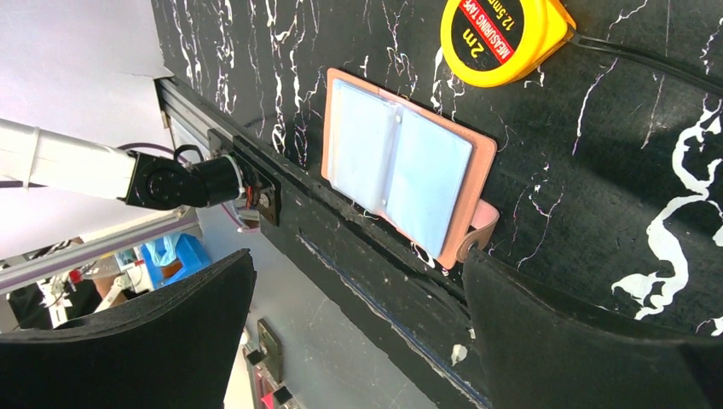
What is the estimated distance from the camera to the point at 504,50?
17.8 cm

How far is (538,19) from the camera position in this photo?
162 millimetres

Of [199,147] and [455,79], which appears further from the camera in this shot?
[199,147]

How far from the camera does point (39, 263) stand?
663 millimetres

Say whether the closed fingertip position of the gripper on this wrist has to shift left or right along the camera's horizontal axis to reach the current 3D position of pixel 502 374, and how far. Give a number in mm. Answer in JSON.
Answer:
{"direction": "right", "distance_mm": 43}

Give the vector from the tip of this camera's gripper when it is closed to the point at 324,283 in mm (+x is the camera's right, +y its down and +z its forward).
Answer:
(-44, 72, 300)

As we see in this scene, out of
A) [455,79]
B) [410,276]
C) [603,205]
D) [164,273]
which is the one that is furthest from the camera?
[164,273]

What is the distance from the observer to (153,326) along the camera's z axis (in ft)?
0.251

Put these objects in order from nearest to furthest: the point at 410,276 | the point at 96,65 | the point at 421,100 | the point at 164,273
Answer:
the point at 421,100 < the point at 410,276 < the point at 96,65 < the point at 164,273

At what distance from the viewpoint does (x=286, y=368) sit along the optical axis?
2.279 feet

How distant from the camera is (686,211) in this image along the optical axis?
162mm

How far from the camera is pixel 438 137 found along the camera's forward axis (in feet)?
0.785

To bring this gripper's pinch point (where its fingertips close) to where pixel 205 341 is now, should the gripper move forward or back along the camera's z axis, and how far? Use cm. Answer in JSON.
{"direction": "back", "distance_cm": 4.9}

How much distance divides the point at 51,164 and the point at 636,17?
489 mm

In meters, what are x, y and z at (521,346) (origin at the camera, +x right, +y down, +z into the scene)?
(0.041, 0.035, 0.094)

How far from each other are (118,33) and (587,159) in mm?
712

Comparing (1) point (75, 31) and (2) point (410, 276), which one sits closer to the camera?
(2) point (410, 276)

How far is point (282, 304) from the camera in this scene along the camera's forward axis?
1.928 ft

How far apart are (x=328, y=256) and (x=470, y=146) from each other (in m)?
0.248

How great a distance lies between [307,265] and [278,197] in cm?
9.4

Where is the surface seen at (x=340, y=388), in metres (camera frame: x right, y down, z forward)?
(-0.031, 0.257, 0.525)

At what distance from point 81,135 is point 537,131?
737 mm

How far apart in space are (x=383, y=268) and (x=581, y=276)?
0.598 feet

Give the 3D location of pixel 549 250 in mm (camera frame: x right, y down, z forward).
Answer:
(111, 25, 217)

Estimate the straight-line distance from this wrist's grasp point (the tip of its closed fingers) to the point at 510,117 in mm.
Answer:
126

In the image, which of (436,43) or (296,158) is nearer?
(436,43)

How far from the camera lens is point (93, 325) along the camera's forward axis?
0.227 feet
